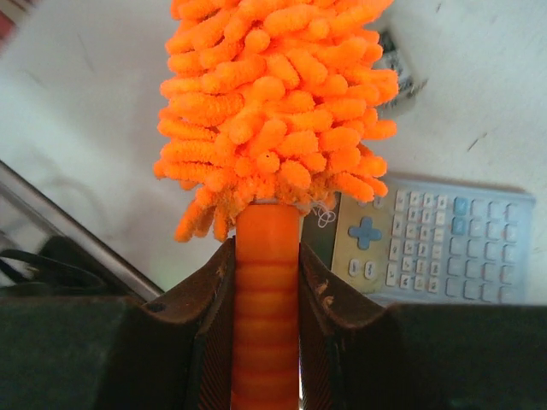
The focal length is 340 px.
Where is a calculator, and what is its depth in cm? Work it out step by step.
Position in the image: (433, 243)
Edge pixels: (336, 234), (528, 252)
Span in the image = sqrt((528 - 336)^2 + (252 - 234)^2) = 193 px
Actual span: about 12.0 cm
Distance = focal length * actual span / span in the image = 340 * 12.0 / 193 = 21.1 cm
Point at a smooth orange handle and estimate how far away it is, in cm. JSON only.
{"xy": [265, 358], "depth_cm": 10.7}
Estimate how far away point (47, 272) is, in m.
0.252
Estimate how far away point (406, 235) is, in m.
0.218
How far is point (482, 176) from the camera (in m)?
0.233
